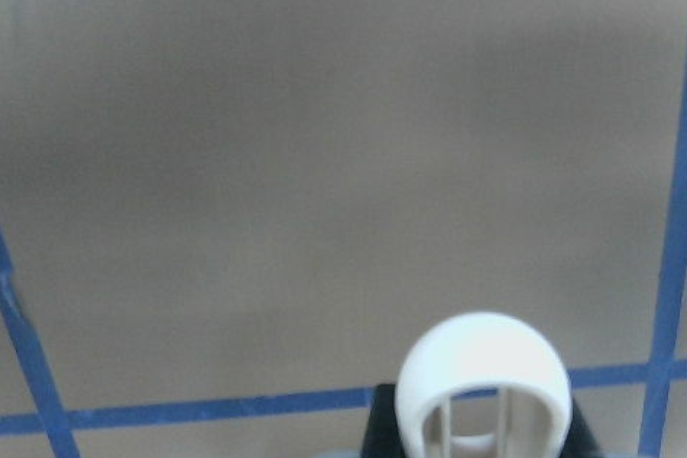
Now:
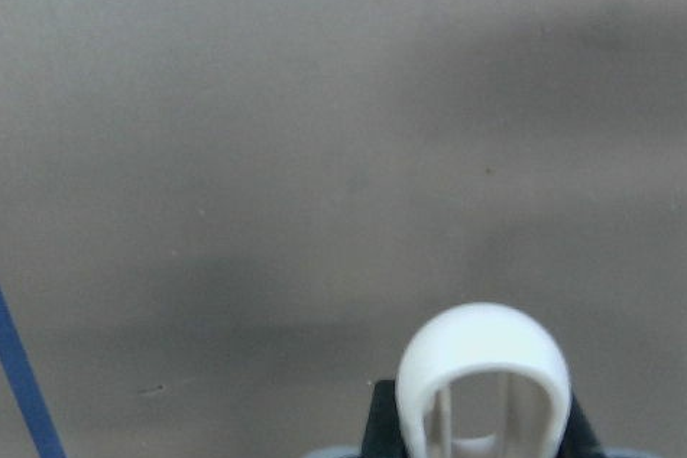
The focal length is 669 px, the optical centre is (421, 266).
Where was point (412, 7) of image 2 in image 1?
out of view
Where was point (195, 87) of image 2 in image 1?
out of view
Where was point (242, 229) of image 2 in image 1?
out of view
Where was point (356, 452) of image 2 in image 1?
on the gripper
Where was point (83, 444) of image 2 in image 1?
out of view
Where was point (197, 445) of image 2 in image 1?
out of view
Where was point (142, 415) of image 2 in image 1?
out of view
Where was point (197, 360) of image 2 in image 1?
out of view
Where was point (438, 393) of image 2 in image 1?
moved
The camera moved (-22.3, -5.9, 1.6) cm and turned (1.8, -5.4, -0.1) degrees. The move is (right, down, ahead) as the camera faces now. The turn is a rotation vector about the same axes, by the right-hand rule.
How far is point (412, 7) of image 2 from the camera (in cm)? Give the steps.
Match in image 1: out of view, so can't triangulate
Depth: about 18.2 cm
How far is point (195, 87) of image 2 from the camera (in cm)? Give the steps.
Match in image 1: out of view, so can't triangulate
Depth: about 19.3 cm
